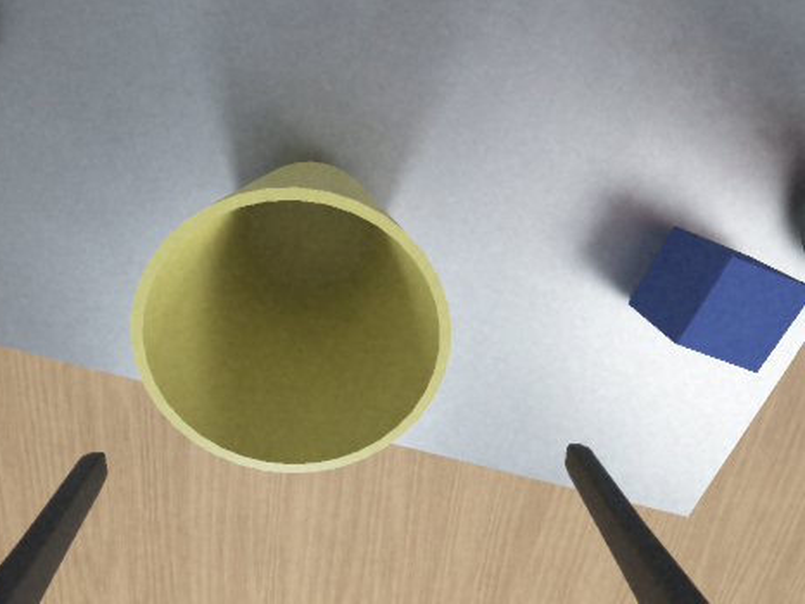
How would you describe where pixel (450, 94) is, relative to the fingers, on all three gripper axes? 45 mm right, 51 mm up, 160 mm forward
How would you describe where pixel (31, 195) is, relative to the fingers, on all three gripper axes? 126 mm left, 11 mm up, 160 mm forward
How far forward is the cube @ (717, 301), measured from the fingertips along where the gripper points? 121 mm
